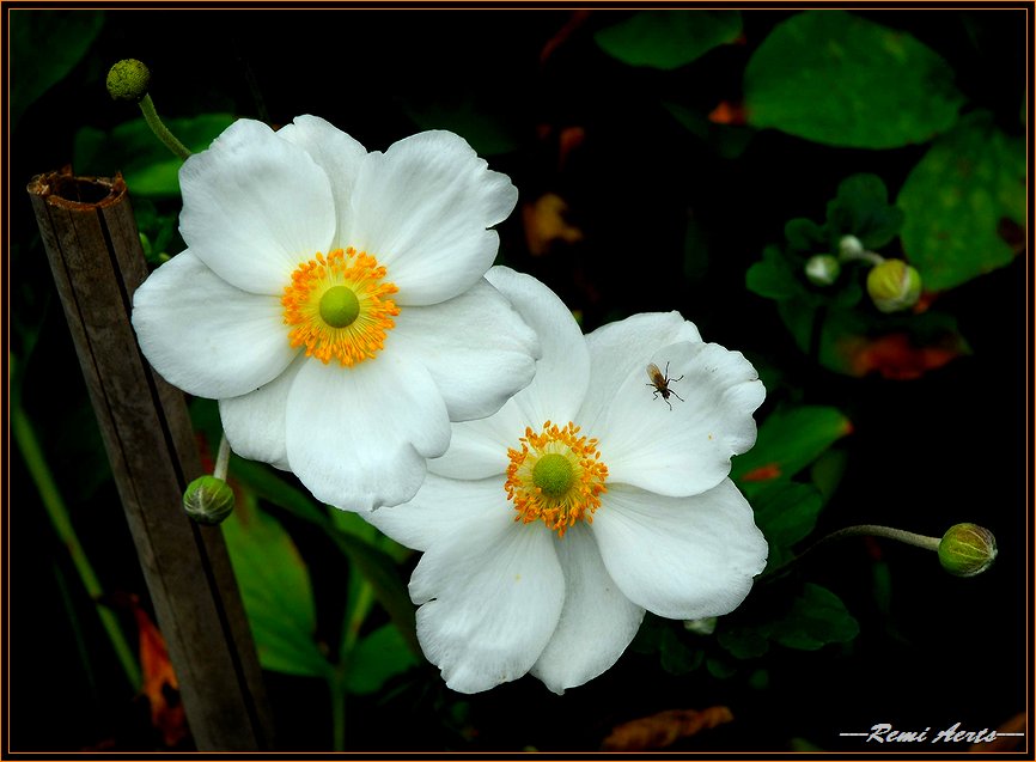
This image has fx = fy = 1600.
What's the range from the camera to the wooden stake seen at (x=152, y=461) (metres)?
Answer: about 0.311 m
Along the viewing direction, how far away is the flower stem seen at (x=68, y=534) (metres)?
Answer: about 0.379 m
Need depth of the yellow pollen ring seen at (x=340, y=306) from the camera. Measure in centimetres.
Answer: about 27.2 cm
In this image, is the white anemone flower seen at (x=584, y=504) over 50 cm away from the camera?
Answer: no
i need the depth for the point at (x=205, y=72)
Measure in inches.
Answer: about 13.5 in
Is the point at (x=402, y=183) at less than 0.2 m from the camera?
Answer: no
